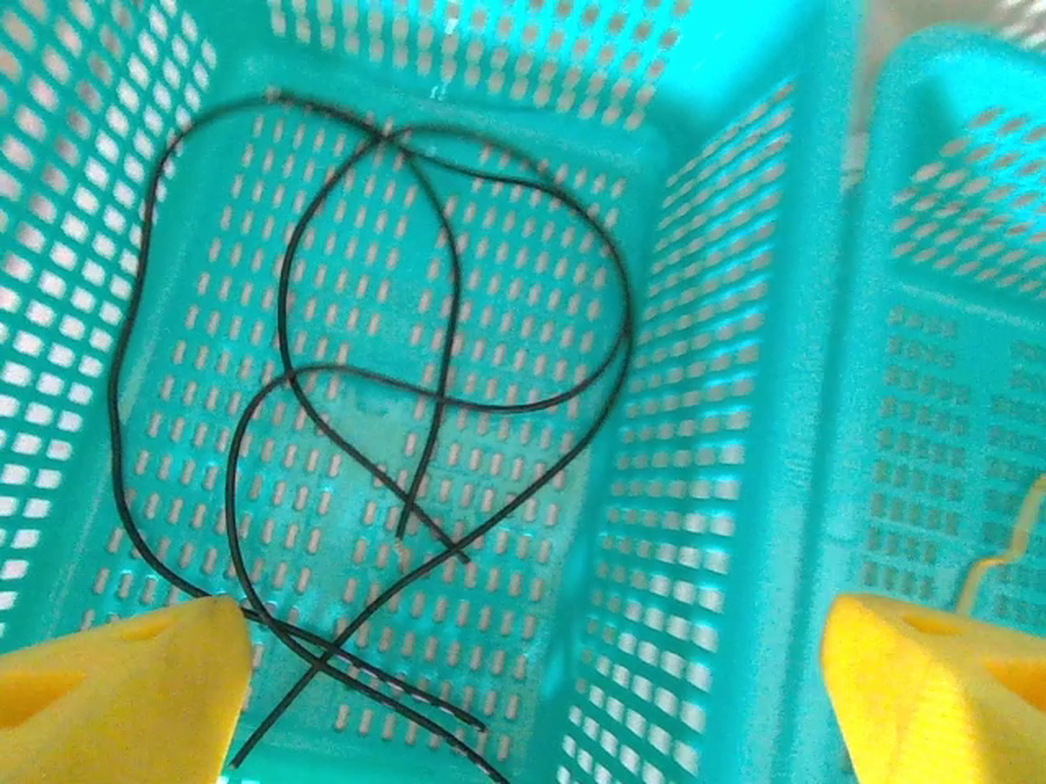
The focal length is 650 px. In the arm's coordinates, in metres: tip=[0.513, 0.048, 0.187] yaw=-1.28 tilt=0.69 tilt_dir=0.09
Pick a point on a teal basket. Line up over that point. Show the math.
Teal basket: pixel (590, 636)
Spot straight below the gripper: (468, 571)
Gap right in the picture ≈ 0.045 m
Gap up in the picture ≈ -0.023 m
Picture right, in the arm's axes = (cos(yaw), sin(yaw)) = (cos(-1.28), sin(-1.28)) = (0.287, -0.958)
Picture up, in the arm's axes = (-sin(yaw), cos(yaw)) = (0.958, 0.287)
Move = gap right * picture right + gap up * picture up = 0.045 * (0.287, -0.958) + (-0.023) * (0.958, 0.287) = (-0.009, -0.050) m
New position = tip + move = (0.513, 0.048) + (-0.009, -0.050) = (0.504, -0.002) m
Distance to move = sqrt((-0.009)^2 + (-0.050)^2) = 0.051 m
Already lined up (within 0.02 m)? 0.051 >= 0.02, so no
